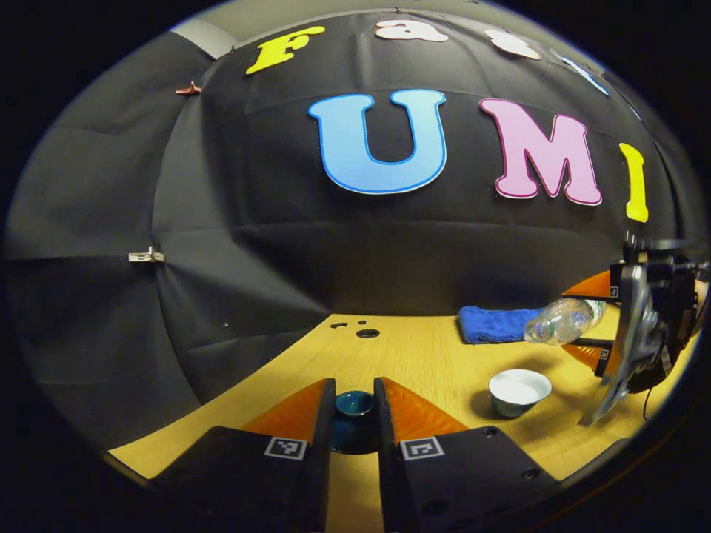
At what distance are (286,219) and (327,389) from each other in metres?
0.538

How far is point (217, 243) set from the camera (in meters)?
0.599

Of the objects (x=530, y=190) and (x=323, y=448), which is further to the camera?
(x=530, y=190)

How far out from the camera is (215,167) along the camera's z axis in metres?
0.548

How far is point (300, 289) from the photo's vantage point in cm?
69.5

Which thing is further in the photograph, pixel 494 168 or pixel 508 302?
pixel 508 302

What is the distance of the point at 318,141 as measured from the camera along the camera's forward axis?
0.502 m

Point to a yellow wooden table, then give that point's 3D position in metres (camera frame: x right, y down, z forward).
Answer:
(423,355), at (0.134, 0.198, 0.429)

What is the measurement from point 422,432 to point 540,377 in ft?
0.812

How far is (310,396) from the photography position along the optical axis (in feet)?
0.381

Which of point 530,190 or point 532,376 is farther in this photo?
point 530,190

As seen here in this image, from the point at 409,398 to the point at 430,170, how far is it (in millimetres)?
501

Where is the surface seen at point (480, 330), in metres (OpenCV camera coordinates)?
(0.276, 0.159, 0.461)

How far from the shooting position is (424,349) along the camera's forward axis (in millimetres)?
455

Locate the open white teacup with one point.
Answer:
(519,390)

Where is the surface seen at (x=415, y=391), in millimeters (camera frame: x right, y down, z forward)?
(89, 207, 300)

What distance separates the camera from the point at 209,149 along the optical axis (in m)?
0.523

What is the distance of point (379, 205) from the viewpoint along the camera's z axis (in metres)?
0.528

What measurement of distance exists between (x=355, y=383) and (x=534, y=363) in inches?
12.72
